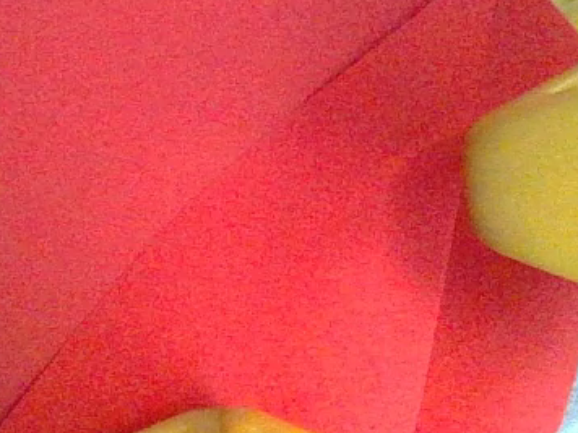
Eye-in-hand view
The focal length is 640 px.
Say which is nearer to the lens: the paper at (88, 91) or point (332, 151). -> paper at (88, 91)
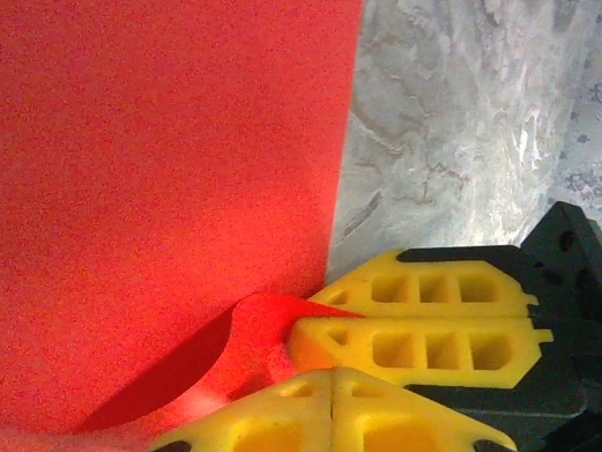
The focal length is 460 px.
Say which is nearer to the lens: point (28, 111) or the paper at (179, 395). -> point (28, 111)
